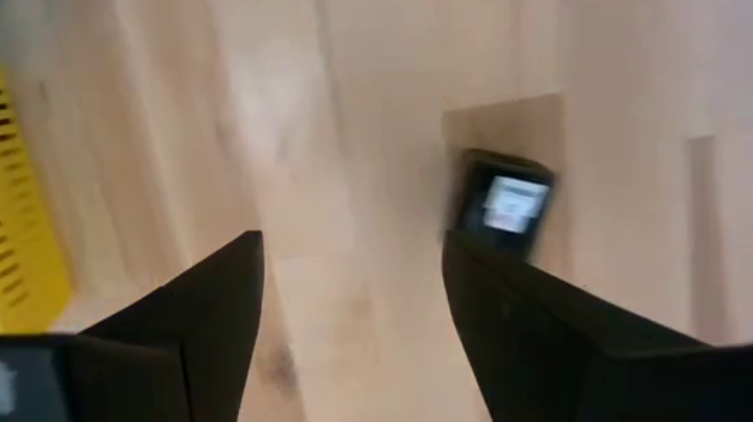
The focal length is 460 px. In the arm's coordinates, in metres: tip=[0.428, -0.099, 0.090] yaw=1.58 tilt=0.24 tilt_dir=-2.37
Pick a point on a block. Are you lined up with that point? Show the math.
Block: pixel (503, 202)
Where the gripper would land: (375, 178)
Error right in the picture ~ 0.047 m
Error up in the picture ~ -0.001 m
Picture right, in the arm's axes = (cos(yaw), sin(yaw)) = (cos(1.58), sin(1.58)) = (-0.009, 1.000)
Picture up, in the arm's axes = (-sin(yaw), cos(yaw)) = (-1.000, -0.009)
Move = error right * picture right + error up * picture up = 0.047 * (-0.009, 1.000) + (-0.001) * (-1.000, -0.009) = (0.001, 0.047) m
Goal = tip + move = (0.428, -0.099) + (0.001, 0.047) = (0.429, -0.052) m
Length of the move = sqrt(0.001**2 + 0.047**2) = 0.047 m
Lined up (within 0.02 m)? 0.047 >= 0.02, so no
